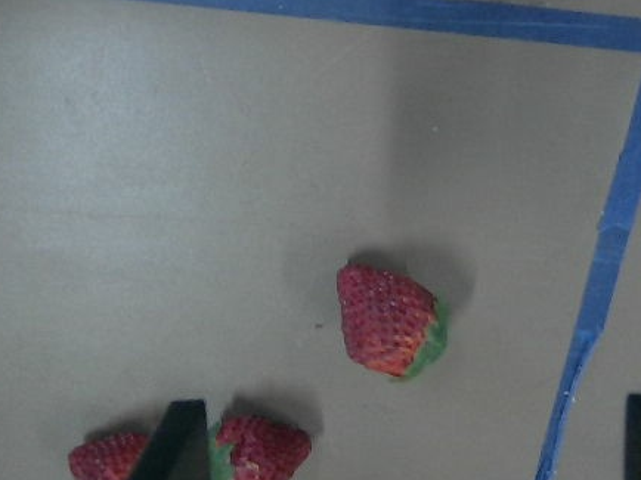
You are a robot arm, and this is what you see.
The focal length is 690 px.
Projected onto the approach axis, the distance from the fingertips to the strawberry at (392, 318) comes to 45 millimetres.
